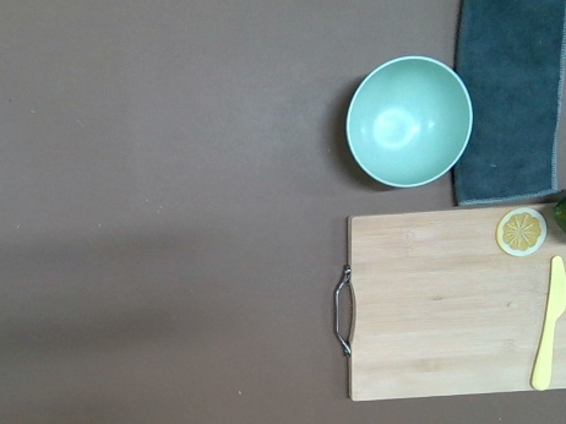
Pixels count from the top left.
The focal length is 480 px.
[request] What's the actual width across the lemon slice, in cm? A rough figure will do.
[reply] Roughly 6 centimeters.
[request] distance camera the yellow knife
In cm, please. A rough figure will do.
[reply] Roughly 57 centimeters.
